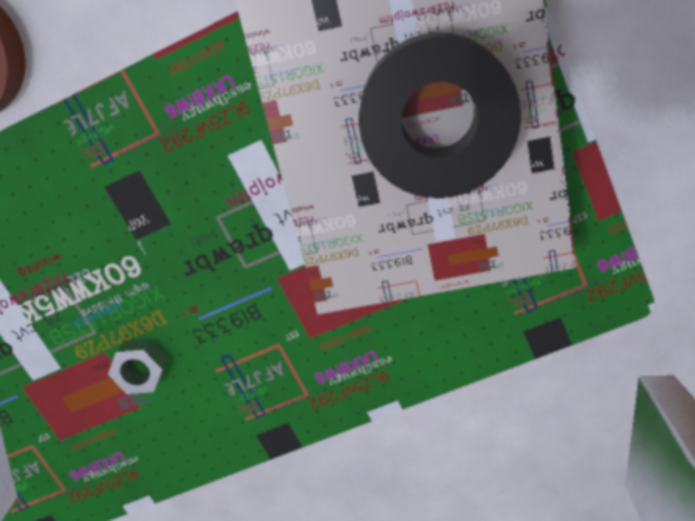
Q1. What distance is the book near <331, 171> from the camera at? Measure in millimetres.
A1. 349mm

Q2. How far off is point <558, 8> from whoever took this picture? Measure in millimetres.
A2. 346mm

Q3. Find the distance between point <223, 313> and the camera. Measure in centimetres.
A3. 41.3cm

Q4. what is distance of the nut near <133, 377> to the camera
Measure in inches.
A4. 16.7in

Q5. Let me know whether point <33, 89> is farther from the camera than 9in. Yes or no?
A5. yes

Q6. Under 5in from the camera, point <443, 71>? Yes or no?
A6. no

